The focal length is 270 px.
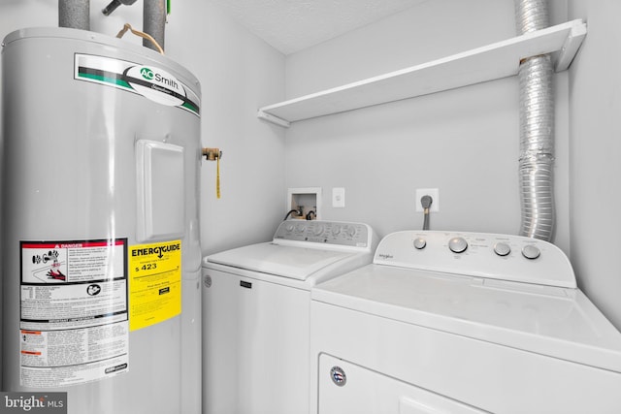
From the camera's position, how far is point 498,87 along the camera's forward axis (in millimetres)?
1286

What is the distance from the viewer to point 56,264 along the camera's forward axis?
610mm

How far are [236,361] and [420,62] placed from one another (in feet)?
5.73

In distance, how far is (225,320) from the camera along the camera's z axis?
3.79ft

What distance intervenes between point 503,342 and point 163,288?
858 millimetres

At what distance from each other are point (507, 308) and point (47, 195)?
3.88 feet

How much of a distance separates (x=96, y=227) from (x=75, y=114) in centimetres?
26

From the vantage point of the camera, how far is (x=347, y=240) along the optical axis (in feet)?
4.73

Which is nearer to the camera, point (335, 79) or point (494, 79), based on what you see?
point (494, 79)

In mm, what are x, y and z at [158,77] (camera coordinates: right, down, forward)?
(-407, -349, 726)

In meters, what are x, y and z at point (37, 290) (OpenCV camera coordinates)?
(-0.61, 0.19, 0.61)

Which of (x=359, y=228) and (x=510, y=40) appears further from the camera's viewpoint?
(x=359, y=228)

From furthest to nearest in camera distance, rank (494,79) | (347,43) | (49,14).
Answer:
1. (347,43)
2. (494,79)
3. (49,14)

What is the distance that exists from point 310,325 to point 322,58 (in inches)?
66.9

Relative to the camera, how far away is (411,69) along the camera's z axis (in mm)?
1205

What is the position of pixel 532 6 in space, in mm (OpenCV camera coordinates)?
(884, -801, 1078)

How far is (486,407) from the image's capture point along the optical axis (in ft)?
2.05

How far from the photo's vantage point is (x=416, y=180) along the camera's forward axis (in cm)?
150

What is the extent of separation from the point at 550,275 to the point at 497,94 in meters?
0.85

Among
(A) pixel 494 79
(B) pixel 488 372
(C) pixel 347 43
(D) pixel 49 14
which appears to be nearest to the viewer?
(B) pixel 488 372

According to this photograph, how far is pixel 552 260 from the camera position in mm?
970

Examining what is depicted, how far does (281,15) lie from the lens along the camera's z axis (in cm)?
158

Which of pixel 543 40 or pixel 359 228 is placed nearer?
pixel 543 40
